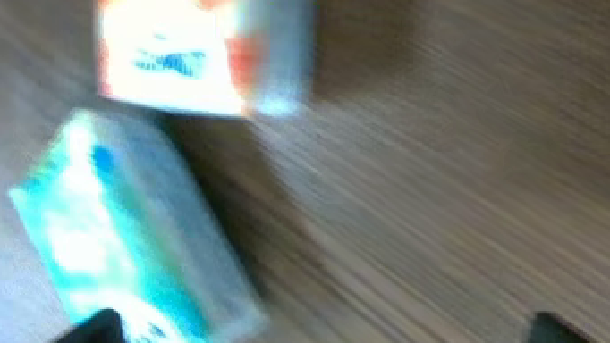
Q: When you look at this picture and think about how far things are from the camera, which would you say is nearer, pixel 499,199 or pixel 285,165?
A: Pixel 499,199.
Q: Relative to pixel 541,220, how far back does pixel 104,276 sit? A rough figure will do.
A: Approximately 4 cm.
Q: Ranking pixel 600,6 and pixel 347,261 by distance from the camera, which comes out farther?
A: Pixel 347,261.
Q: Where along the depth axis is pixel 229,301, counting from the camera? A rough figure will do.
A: Approximately 16 cm.
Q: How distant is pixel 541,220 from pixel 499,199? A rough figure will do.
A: Approximately 1 cm.
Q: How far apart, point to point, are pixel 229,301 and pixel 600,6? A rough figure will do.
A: Approximately 11 cm.
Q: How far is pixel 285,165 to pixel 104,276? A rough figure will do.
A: Approximately 6 cm.
